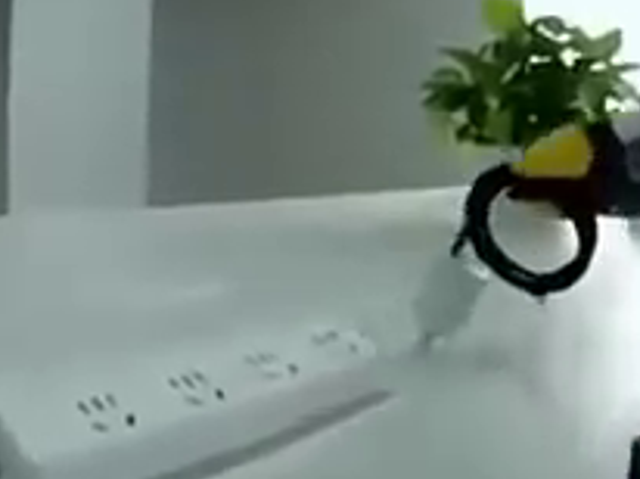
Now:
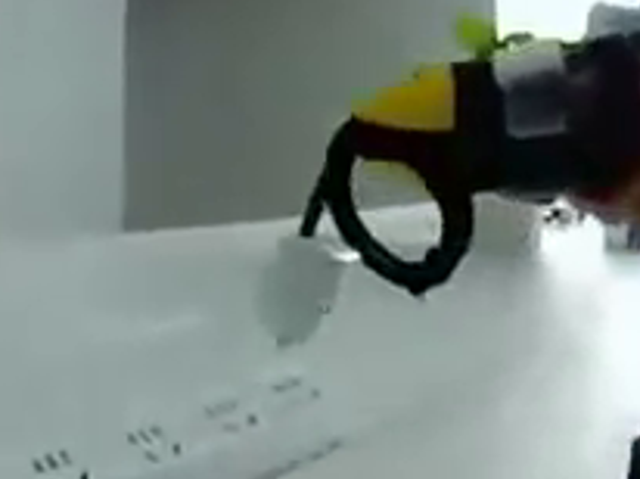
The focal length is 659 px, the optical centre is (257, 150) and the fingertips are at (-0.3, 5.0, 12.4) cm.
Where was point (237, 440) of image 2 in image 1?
[278, 387]
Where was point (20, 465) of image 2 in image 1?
[66, 406]
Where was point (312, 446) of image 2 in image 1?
[355, 395]
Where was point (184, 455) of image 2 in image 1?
[227, 400]
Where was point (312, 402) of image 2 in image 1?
[350, 355]
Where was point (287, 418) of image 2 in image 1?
[326, 368]
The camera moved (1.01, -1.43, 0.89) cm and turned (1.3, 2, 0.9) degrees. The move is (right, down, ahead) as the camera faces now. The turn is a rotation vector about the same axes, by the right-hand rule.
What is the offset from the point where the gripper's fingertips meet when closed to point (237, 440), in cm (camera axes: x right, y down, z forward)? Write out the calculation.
Match in image 1: (278, 387)
Lens distortion: too large to triangulate
Depth ≈ 26.6 cm
Right of the camera ≈ -0.8 cm
Down from the camera ≈ 12.5 cm
Offset = (right, down, depth) - fingertips = (-0.8, 12.5, 26.6) - (-0.3, 5.0, 12.4) = (-0.5, 7.5, 14.2) cm
Would the fingertips close on that exact spot? no
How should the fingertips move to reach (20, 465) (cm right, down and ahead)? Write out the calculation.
Match in image 1: (66, 406)
Lens distortion: too large to triangulate
Depth ≈ 22.1 cm
Right of the camera ≈ -9.1 cm
Down from the camera ≈ 12.1 cm
Offset = (right, down, depth) - fingertips = (-9.1, 12.1, 22.1) - (-0.3, 5.0, 12.4) = (-8.8, 7.1, 9.7) cm
Would the fingertips close on that exact spot? no
